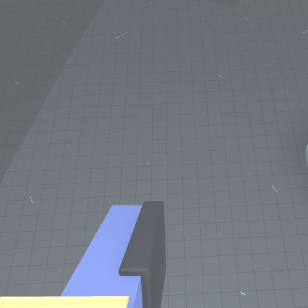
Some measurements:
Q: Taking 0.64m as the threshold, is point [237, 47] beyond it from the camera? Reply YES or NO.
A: NO
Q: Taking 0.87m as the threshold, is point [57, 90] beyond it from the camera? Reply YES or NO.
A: NO
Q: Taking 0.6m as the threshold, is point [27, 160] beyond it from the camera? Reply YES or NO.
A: NO
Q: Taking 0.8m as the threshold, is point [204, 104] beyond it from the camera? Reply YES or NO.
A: NO
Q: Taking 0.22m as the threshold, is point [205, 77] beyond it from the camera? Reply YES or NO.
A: YES
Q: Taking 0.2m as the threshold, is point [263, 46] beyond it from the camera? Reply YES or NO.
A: YES
